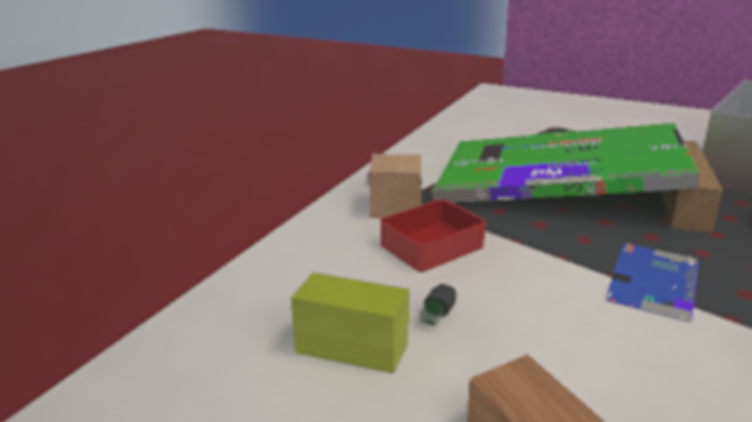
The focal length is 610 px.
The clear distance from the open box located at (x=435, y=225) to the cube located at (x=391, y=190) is 1.4 centimetres.
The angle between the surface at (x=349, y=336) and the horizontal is 90°.
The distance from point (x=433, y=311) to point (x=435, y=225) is 13.2 centimetres.
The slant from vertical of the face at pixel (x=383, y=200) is 0°.
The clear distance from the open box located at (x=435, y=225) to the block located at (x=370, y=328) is 7.7 centimetres.
